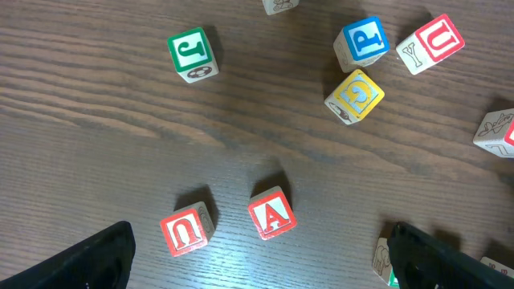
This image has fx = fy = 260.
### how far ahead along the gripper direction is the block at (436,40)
15 centimeters

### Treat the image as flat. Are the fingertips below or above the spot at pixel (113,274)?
Above

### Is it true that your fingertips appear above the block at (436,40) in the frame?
No

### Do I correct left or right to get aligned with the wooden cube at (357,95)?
Right

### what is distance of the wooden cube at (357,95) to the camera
20 centimeters

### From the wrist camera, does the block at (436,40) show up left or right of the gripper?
Right

